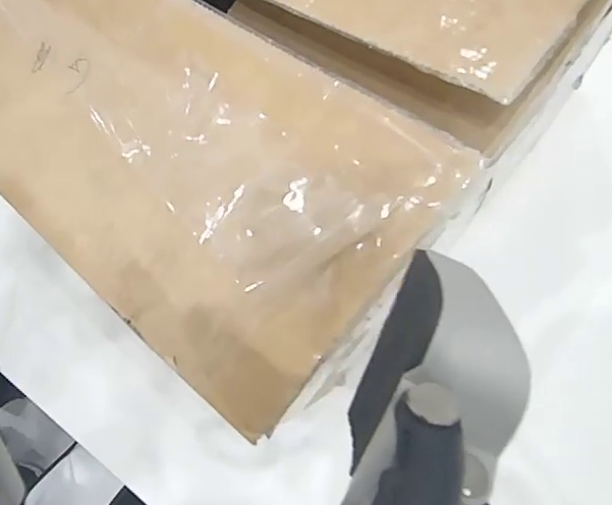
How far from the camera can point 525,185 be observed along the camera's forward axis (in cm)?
33.0

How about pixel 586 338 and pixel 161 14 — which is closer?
pixel 161 14

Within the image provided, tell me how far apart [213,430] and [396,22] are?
0.288 metres

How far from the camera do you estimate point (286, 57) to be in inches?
7.02

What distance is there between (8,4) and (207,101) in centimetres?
12.8

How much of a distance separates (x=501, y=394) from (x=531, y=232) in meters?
0.260

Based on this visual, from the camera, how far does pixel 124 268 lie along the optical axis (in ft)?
0.644

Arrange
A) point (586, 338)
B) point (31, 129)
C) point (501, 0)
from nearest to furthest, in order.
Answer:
1. point (501, 0)
2. point (31, 129)
3. point (586, 338)

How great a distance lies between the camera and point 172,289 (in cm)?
18.9

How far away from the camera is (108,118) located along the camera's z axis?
20.0 cm

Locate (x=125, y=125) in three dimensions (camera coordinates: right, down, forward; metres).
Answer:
(-0.077, -0.051, 0.197)

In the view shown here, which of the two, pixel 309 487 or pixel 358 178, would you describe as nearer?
pixel 358 178

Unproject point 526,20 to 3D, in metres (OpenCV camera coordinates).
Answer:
(0.063, -0.067, 0.157)

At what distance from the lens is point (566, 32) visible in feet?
0.521

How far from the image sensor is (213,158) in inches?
7.27

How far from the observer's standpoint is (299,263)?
0.569 feet

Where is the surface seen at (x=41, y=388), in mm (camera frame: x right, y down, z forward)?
(-219, 117, 375)

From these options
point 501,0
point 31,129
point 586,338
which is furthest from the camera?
point 586,338

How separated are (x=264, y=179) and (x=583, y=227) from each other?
8.83 inches

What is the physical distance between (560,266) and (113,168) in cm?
26.0

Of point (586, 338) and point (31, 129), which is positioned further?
point (586, 338)

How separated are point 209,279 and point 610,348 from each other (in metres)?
0.241

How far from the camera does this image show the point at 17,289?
1.301ft
